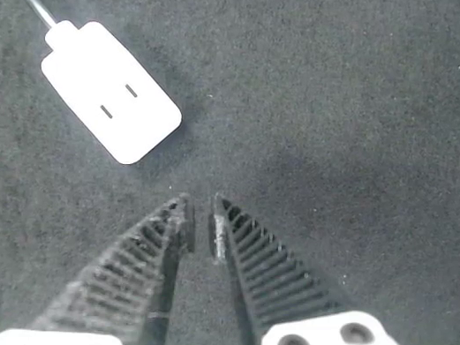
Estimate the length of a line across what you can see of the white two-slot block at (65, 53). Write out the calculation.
Actual size: about 2.9 cm
Edge pixels: (43, 74), (100, 23)
Apparent size = sqrt((100 - 43)^2 + (74 - 23)^2) = 76 px
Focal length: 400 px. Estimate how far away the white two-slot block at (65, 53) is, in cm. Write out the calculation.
Distance from the camera = focal length * actual size / apparent size = 400 * 2.9 / 76 = 15.3 cm
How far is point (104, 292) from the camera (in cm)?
9.1
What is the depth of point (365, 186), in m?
0.182
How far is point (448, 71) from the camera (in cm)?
18.5
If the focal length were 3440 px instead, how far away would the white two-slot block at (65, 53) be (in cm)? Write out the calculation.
Distance from the camera = focal length * actual size / apparent size = 3440 * 2.9 / 76 = 131.3 cm
